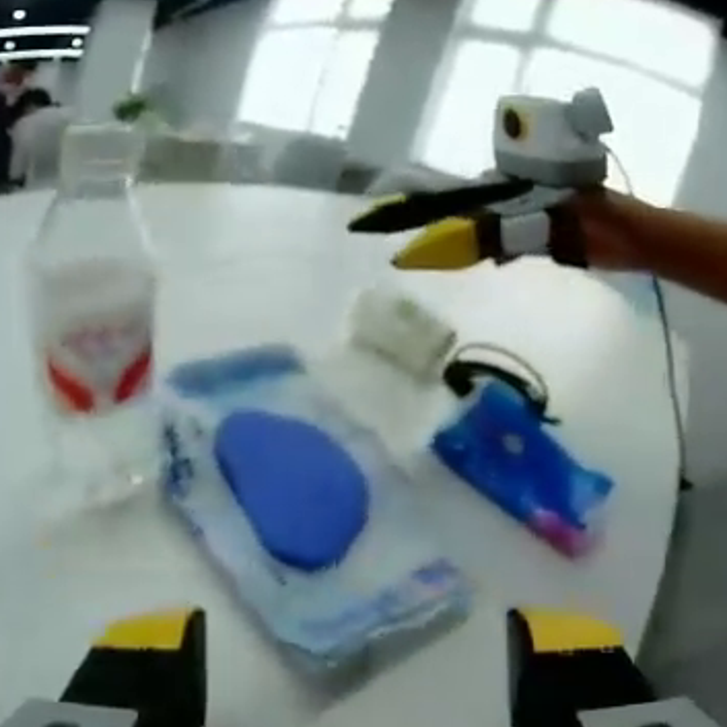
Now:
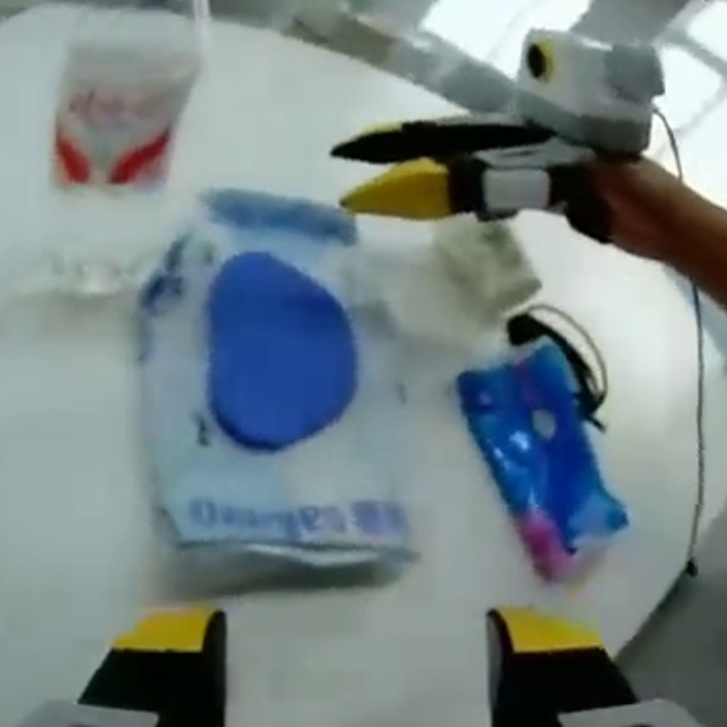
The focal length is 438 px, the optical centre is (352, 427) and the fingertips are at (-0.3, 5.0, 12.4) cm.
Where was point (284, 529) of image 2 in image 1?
[379, 613]
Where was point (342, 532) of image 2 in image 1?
[418, 596]
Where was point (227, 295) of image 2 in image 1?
[232, 456]
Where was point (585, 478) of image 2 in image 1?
[565, 467]
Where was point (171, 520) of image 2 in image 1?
[297, 645]
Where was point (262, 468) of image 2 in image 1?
[336, 579]
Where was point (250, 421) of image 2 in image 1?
[306, 548]
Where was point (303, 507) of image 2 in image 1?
[382, 592]
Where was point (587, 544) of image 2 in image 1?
[591, 516]
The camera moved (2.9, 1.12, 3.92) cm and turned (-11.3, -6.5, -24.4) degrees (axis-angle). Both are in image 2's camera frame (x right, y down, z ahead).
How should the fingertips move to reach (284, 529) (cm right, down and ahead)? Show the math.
In image 1: (379, 613)
Lens distortion: small
With the camera's turn undone = (379, 613) rotated by (11.3, 6.5, 24.4) degrees = (367, 526)
Parallax in x = 367 − 284 = 83 px
Pixels from centre = 367 − 352 = 15 px
Depth = (focal length × move right − pixels from centre × move ahead) ÷ parallax = (438 × 2.9 − 15 × 3.92) ÷ 83 = (1270.2 − 58.8) ÷ 83 = 1211.4 ÷ 83 = 14.6 cm
Right of the camera = (x − centre x) × depth ÷ focal length = (284 − 352) × 14.6 ÷ 438 = -2.3 cm
Down from the camera = (y − centre y) × depth ÷ focal length = (529 − 427) × 14.6 ÷ 438 = 3.4 cm
From the fingertips = (right, down, depth) − fingertips = (-2.3, 3.4, 14.6) − (-0.3, 5.0, 12.4) = (-2.0, -1.6, 2.2) cm
Between the fingers? no
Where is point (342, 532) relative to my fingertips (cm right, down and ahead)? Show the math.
In image 1: (418, 596)
Lens distortion: small
With the camera's turn undone = (418, 596) rotated by (11.3, 6.5, 24.4) degrees = (408, 528)
Parallax in x = 408 − 342 = 66 px
Pixels from centre = 408 − 352 = 56 px
Depth = (focal length × move right − pixels from centre × move ahead) ÷ parallax = (438 × 2.9 − 56 × 3.92) ÷ 66 = (1270.2 − 219.52) ÷ 66 = 1050.68 ÷ 66 = 15.9 cm
Right of the camera = (x − centre x) × depth ÷ focal length = (342 − 352) × 15.9 ÷ 438 = -0.4 cm
Down from the camera = (y − centre y) × depth ÷ focal length = (532 − 427) × 15.9 ÷ 438 = 3.8 cm
From the fingertips = (right, down, depth) − fingertips = (-0.4, 3.8, 15.9) − (-0.3, 5.0, 12.4) = (-0.1, -1.2, 3.5) cm
Between the fingers? no
